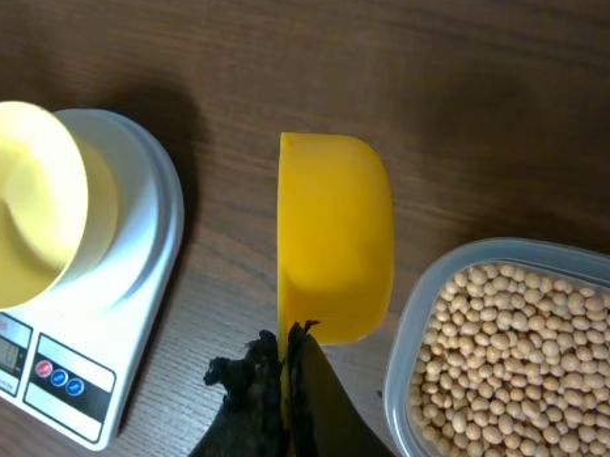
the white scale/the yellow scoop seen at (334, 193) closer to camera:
The yellow scoop.
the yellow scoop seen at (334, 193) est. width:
3 centimetres.
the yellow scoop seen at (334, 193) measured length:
6 centimetres.
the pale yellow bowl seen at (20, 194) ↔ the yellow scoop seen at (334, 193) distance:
26 centimetres.
